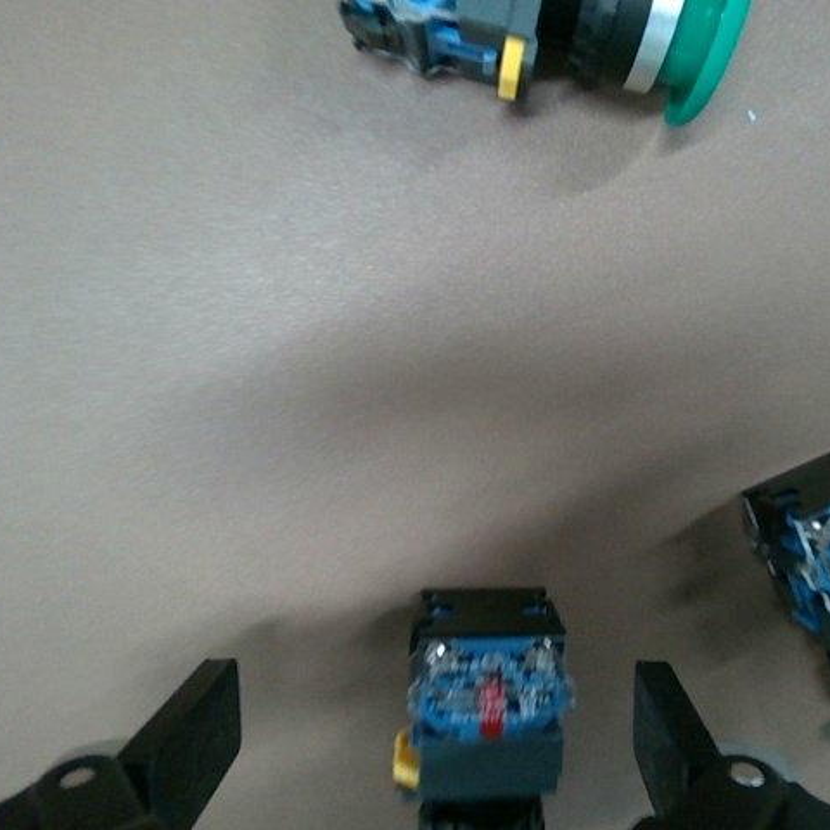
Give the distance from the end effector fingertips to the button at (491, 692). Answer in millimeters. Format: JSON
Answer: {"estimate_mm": 19}
